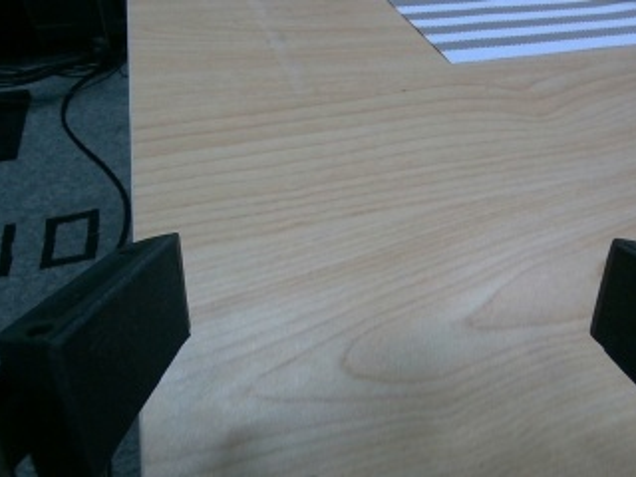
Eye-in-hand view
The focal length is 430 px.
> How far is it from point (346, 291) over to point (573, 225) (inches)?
3.8 inches
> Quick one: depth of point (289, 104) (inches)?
8.6 inches
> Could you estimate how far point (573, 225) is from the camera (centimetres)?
16.6 centimetres
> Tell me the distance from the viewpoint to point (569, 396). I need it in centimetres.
12.2 centimetres
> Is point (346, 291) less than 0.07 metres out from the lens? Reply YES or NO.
NO
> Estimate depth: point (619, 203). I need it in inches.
6.9 inches
